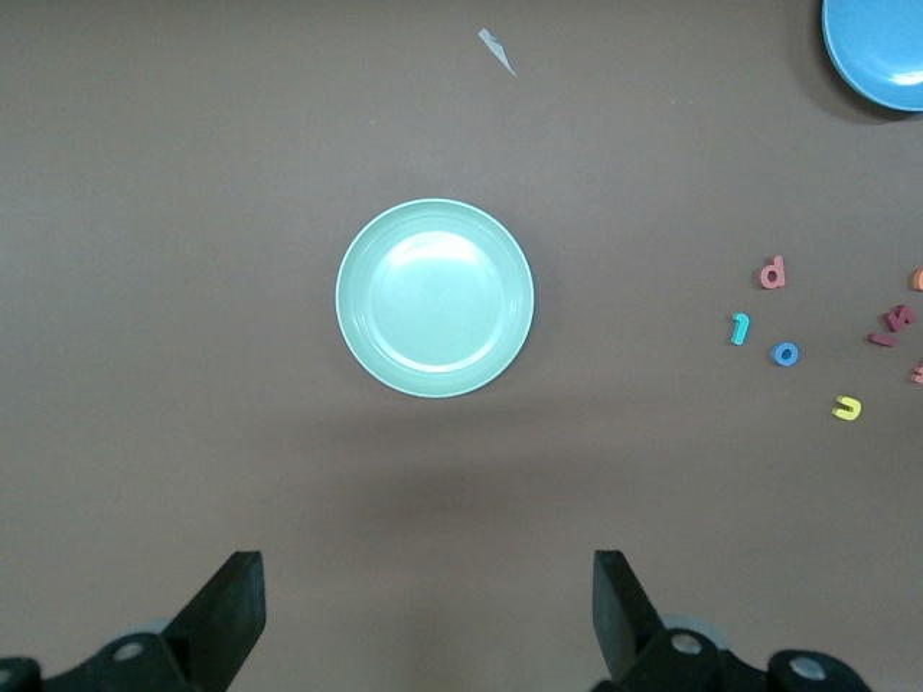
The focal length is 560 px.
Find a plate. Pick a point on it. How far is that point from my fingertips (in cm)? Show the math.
Where the fingertips would meet: at (430, 563), depth ≈ 16.4 cm
Plate: at (434, 281), depth ≈ 57.4 cm
Forward = object depth - fingertip depth = 57.4 - 16.4 = 41.0 cm
Right of the fingertips ≈ -2.2 cm
Down from the fingertips ≈ -13.4 cm
Distance = sqrt(forward^2 + right^2 + down^2) = sqrt(41.0^2 + (-2.2)^2 + (-13.4)^2) = 43.2 cm
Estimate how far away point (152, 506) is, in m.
0.60
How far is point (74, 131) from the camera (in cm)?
55.6
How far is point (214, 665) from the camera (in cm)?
12.1
